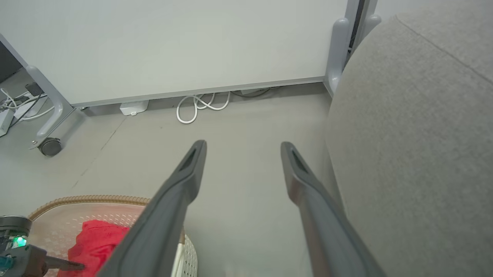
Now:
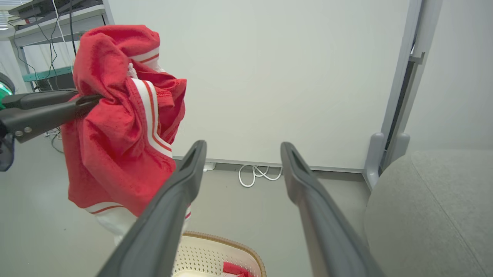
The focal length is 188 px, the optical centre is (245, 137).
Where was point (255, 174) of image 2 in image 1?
[197, 107]
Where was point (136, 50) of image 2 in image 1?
out of view
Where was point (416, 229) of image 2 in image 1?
[418, 125]
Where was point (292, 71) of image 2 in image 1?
out of view
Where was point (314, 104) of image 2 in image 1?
out of view
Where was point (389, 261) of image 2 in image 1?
[363, 185]
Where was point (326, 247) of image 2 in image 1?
on the gripper
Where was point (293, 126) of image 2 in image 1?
[227, 25]
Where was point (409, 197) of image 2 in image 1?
[401, 72]
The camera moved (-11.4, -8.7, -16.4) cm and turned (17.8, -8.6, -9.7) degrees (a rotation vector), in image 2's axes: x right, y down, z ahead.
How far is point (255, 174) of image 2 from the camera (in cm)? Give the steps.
Same point in image 1: (197, 107)
Lens distortion: small
With the camera's turn undone = (197, 107) rotated by (-17.8, 8.6, 9.7) degrees = (227, 161)
Shift in x = 227 - 255 = -28 px
Pixels from centre = 227 - 245 = -18 px
Depth = (focal length * move right - pixels from centre * move ahead) / shift = (188 * (-11.4) - (-18) * (-16.4)) / (-28) = (-2143.2 - 295.2) / (-28) = -2438.4 / (-28) = 87.1 cm
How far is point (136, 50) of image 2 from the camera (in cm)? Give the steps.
Same point in image 1: out of view, so can't triangulate
Depth by eye: about 19.2 cm
